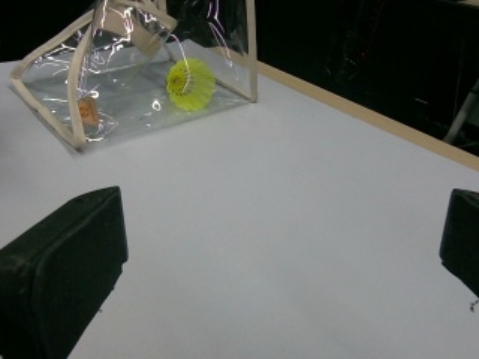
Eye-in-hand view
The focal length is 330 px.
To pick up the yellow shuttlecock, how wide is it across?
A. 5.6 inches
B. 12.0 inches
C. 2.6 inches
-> C. 2.6 inches
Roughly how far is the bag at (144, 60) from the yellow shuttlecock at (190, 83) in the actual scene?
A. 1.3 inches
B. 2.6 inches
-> B. 2.6 inches
